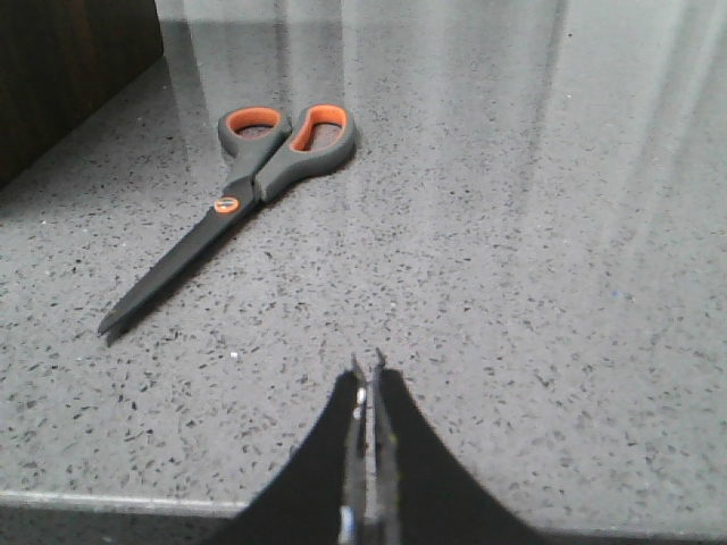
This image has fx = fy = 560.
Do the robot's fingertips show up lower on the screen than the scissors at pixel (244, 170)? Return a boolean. true
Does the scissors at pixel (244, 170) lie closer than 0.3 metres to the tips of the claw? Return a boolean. true
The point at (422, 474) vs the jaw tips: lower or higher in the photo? lower
